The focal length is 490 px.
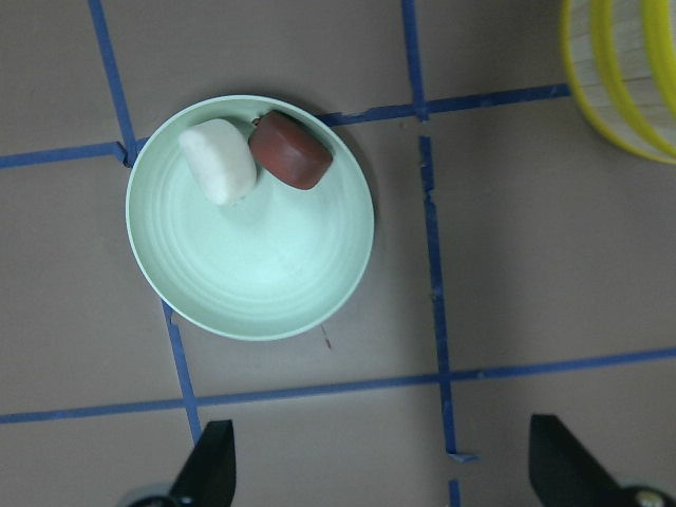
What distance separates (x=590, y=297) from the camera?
1.370ft

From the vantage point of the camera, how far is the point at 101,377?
17.70 inches

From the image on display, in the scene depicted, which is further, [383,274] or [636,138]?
[383,274]

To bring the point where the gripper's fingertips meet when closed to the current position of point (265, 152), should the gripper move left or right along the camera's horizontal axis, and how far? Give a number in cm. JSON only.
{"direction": "left", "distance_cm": 6.8}

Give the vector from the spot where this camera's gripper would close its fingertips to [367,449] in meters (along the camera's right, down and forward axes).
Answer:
(0.011, 0.127, 0.301)

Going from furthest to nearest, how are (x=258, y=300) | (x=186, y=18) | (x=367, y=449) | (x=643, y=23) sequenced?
1. (x=367, y=449)
2. (x=258, y=300)
3. (x=186, y=18)
4. (x=643, y=23)

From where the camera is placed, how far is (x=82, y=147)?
0.395 meters

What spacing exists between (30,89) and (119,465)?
349 mm

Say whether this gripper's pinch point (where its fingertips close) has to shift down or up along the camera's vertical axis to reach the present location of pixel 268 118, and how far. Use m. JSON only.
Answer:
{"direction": "up", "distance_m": 0.156}

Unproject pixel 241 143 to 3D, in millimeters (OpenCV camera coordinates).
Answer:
(-78, -85, 377)

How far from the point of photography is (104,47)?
375mm

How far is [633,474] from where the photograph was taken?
1.514 feet

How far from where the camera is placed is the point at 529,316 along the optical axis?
423 mm

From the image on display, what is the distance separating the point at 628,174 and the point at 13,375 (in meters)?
0.567

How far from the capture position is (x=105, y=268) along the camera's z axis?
42.2 centimetres

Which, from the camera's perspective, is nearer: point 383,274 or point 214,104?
point 214,104

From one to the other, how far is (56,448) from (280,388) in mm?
231

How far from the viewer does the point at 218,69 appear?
37.8 centimetres

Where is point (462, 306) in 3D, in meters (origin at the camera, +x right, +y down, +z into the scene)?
(0.103, 0.047, 0.423)

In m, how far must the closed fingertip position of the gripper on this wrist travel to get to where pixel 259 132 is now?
0.256

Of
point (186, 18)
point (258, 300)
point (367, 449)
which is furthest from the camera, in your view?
point (367, 449)

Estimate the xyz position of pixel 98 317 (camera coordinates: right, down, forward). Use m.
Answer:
(-0.217, 0.058, 0.434)

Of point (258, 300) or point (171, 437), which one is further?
point (171, 437)

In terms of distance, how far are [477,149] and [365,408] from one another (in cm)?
24.9

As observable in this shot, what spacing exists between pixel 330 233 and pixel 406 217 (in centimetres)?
6.4

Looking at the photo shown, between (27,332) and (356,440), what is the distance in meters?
0.316

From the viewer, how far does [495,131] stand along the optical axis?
1.259 feet
